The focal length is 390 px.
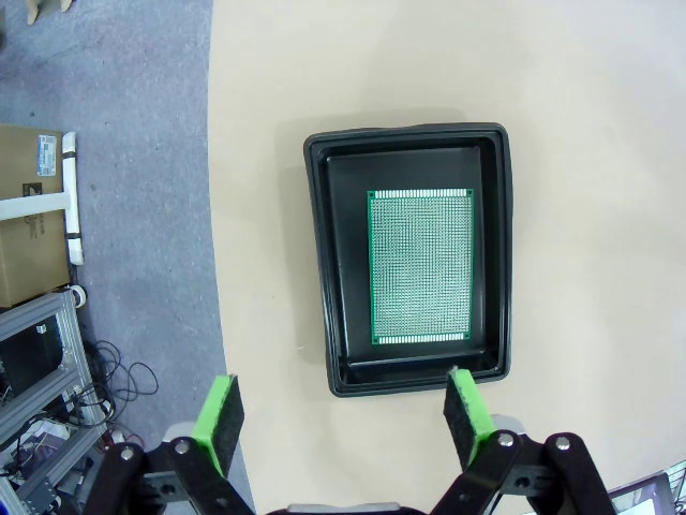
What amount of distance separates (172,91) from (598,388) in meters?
1.290

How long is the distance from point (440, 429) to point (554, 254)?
18.2 cm

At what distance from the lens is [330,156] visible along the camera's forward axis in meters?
0.262

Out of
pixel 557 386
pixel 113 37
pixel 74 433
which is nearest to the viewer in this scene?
pixel 557 386

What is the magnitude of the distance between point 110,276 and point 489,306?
132.7cm

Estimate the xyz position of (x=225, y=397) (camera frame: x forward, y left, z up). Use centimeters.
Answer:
(13.4, 4.4, -5.0)

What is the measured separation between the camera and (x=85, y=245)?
1193mm

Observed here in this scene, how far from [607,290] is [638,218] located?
0.234ft

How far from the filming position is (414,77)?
257 millimetres

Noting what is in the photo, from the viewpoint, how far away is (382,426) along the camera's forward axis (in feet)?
1.047

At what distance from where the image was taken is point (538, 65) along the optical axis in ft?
0.818

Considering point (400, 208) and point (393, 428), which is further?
point (393, 428)

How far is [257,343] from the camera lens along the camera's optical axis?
12.02 inches

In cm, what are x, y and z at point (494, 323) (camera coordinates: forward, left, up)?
(27.6, -11.5, -4.6)

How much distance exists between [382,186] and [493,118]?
0.330 ft

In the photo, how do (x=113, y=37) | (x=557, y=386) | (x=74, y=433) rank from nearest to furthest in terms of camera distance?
(x=557, y=386), (x=113, y=37), (x=74, y=433)

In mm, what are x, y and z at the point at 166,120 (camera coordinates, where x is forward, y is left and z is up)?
(1089, 565, 453)

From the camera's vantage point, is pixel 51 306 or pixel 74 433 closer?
pixel 51 306

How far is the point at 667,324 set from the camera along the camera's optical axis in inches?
11.44

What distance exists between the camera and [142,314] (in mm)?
1238

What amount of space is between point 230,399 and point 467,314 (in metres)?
0.209

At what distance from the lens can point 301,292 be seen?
295mm
